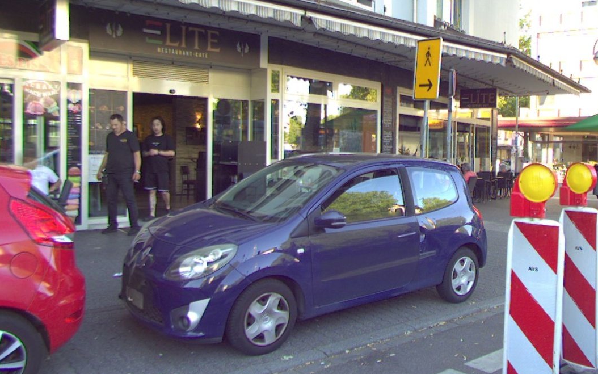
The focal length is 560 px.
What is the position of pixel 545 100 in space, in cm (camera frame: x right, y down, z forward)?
(1583, -537, 3429)

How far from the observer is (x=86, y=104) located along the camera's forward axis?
9.30m

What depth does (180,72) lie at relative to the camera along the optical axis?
35.4 ft

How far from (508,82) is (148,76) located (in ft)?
39.4

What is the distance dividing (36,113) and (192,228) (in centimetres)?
552

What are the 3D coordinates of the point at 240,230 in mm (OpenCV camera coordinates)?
(-430, 311, 4410)

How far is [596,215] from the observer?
11.5 feet

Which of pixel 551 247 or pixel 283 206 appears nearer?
pixel 283 206

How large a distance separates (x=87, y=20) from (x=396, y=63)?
7316 mm

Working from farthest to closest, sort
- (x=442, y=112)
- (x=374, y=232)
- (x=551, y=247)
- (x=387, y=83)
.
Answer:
(x=442, y=112) > (x=387, y=83) > (x=551, y=247) > (x=374, y=232)

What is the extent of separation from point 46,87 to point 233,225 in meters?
5.80

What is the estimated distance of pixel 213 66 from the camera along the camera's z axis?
1114 centimetres

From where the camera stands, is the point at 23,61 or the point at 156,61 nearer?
the point at 23,61

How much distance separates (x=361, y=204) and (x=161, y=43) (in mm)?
5024

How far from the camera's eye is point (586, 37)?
1218 inches

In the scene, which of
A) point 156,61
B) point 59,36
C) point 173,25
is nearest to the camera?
point 59,36

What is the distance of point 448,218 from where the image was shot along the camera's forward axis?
5.46m

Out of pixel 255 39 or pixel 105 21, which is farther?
pixel 255 39

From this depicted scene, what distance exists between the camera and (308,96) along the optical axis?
11.6 m

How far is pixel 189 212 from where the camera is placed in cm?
507

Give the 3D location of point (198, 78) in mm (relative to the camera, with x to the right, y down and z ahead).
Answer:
(-1856, -1985, 10983)

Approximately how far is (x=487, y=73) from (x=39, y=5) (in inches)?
454

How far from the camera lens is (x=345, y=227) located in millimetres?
4797
